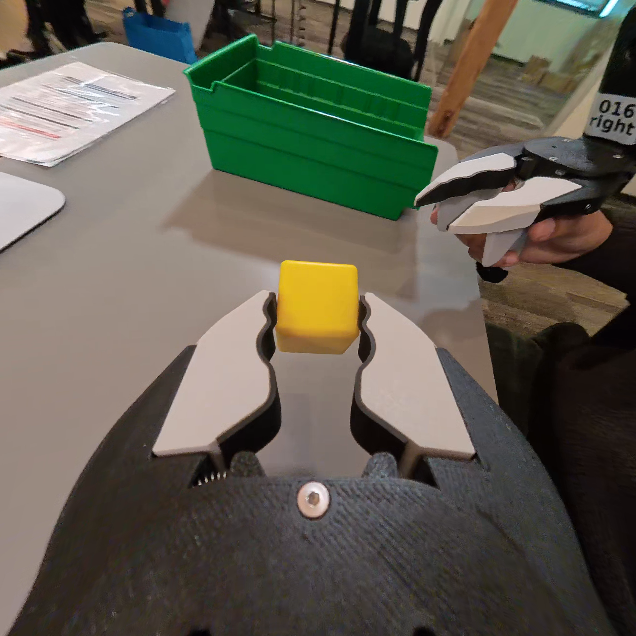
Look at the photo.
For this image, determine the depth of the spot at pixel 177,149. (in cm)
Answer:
Approximately 37.8 centimeters
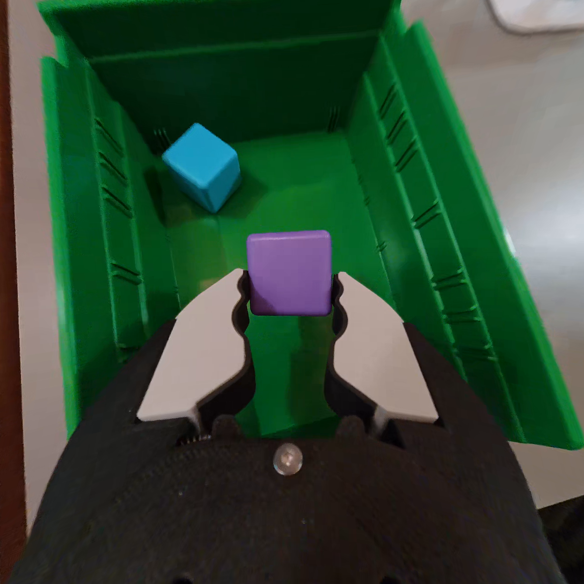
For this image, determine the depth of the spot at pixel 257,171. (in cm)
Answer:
Approximately 23.2 centimeters
